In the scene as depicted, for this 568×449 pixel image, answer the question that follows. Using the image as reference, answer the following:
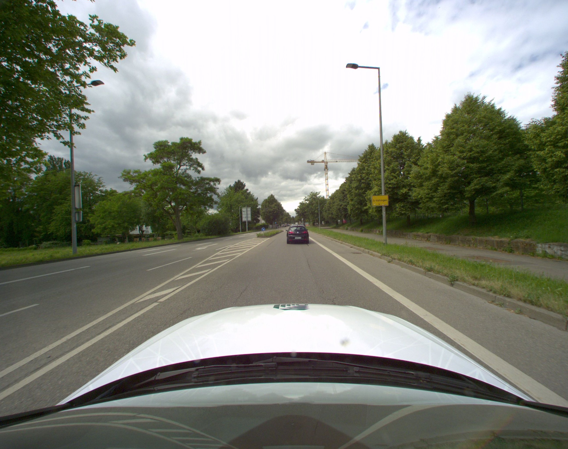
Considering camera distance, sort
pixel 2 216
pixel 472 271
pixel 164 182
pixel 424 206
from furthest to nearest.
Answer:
pixel 2 216 > pixel 164 182 > pixel 424 206 > pixel 472 271

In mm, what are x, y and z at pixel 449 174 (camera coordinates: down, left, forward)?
(-3029, -10144, 13365)

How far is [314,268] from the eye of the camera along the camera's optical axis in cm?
698

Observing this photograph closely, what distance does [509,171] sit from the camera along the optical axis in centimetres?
1220

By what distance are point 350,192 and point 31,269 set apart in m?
34.1

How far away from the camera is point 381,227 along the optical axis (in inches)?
1174

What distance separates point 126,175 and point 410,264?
1016 inches

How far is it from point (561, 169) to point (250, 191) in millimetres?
64572

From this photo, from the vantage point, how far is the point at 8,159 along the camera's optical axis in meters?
10.3

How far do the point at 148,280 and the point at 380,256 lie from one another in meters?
8.25

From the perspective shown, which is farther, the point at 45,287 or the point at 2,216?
the point at 2,216

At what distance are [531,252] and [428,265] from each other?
28.9ft

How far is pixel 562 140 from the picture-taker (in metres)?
7.13

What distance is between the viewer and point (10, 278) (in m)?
7.04

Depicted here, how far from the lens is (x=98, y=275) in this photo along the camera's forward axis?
6.82m

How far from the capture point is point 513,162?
12753 millimetres

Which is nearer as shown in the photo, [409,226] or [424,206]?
[424,206]

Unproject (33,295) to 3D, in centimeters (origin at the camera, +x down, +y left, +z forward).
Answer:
(164, 588, 490)

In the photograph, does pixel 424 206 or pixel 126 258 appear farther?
pixel 424 206

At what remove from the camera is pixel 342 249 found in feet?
39.4

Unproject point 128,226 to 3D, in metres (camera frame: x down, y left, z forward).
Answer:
(0.79, 40.15, 53.41)

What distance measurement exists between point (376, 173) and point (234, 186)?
1890 inches

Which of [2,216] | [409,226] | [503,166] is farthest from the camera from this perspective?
[2,216]
